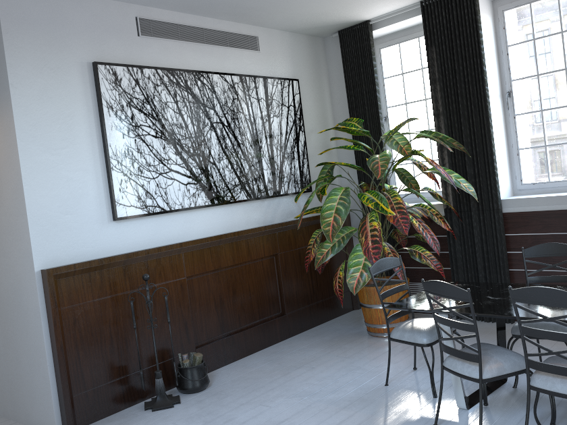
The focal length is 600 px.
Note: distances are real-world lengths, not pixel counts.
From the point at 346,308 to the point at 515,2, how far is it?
3789mm

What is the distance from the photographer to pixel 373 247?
5.15 m

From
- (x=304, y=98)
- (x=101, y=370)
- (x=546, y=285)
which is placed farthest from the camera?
(x=304, y=98)

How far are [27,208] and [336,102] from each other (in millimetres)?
3998

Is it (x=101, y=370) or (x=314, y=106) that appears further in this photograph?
(x=314, y=106)

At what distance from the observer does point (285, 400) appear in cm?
453

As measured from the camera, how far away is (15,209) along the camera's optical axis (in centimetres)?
442

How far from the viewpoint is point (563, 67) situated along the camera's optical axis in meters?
5.58

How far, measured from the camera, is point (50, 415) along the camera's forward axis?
442cm

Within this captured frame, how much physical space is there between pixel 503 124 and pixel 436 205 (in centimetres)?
106

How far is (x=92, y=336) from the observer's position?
4609mm

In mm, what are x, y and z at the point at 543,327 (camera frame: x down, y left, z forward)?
(781, -1762, 4053)

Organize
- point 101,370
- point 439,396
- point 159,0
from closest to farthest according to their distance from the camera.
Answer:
point 439,396, point 101,370, point 159,0

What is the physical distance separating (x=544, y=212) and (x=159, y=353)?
369 centimetres

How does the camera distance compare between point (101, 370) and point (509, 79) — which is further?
point (509, 79)

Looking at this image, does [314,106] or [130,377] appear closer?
[130,377]

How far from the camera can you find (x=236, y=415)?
14.3ft

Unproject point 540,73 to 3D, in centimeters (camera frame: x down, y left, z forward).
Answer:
(-134, -248, 572)

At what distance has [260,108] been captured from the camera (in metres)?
6.20

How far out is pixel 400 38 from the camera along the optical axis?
22.3ft

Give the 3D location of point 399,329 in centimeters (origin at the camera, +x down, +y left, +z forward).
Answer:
(87, -87, 445)

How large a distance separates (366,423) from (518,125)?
3539mm

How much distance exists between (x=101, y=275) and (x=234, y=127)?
6.63ft
